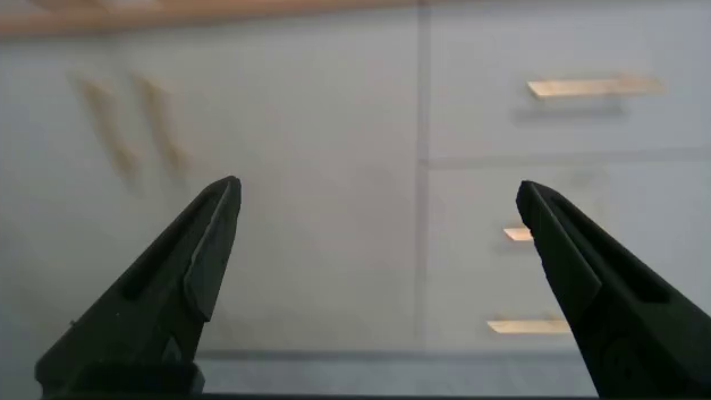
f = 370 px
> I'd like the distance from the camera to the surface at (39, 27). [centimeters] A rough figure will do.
47 cm
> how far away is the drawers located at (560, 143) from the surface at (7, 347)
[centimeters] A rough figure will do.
114 cm
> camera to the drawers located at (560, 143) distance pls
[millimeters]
543 mm
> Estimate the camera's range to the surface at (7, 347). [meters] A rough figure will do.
0.78 m
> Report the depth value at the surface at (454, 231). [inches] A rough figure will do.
25 in
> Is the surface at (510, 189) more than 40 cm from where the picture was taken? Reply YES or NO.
YES
